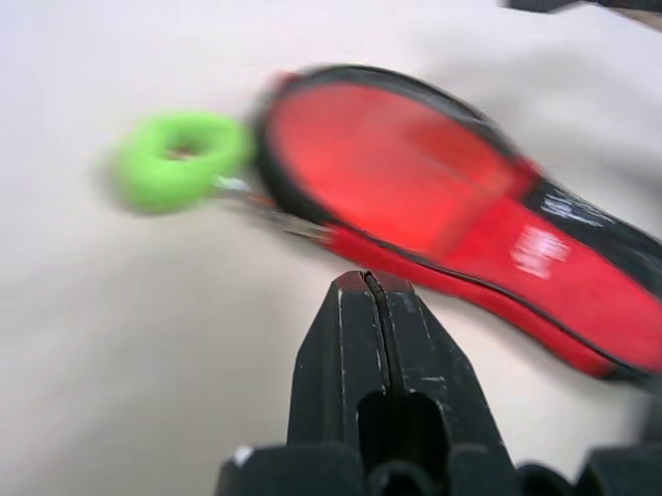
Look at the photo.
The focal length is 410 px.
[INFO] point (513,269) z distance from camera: 182 millimetres
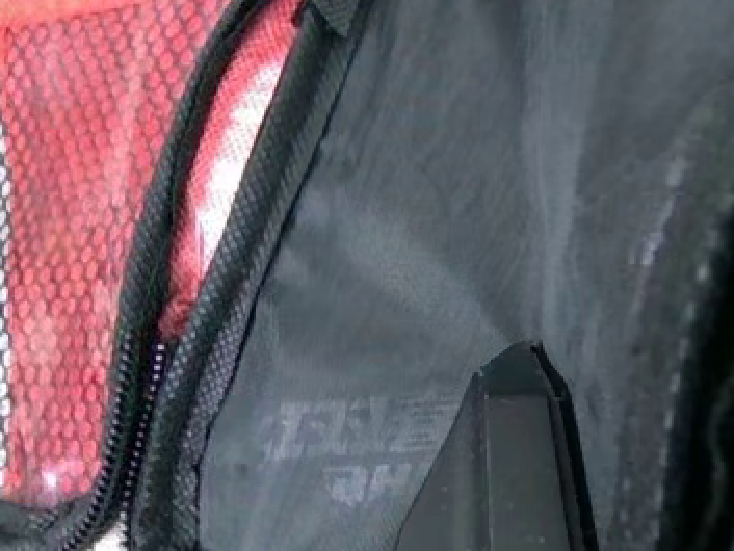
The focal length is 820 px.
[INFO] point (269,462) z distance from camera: 127 millimetres
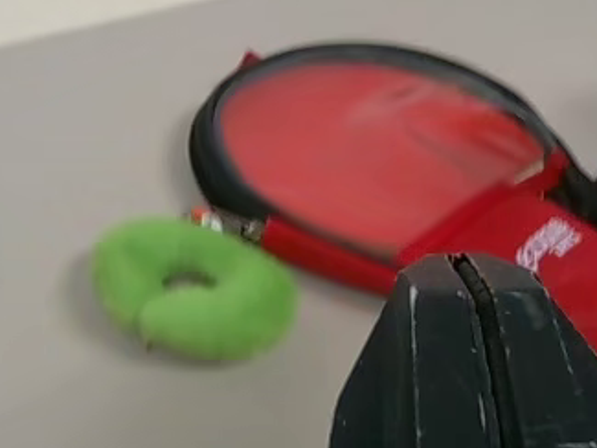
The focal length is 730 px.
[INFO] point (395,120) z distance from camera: 375 millimetres
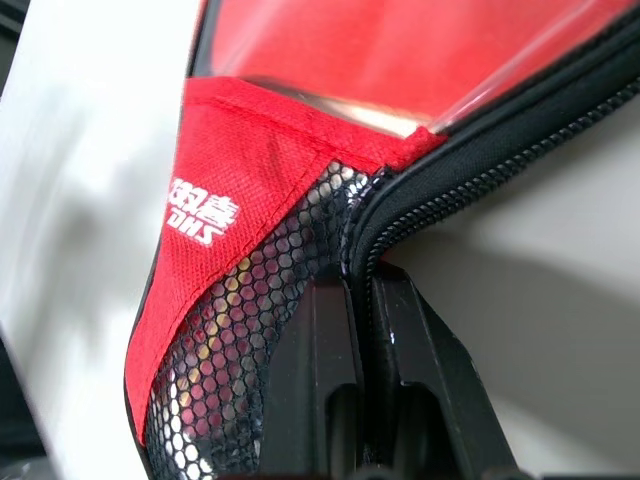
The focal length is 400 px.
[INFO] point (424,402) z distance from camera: 62 millimetres
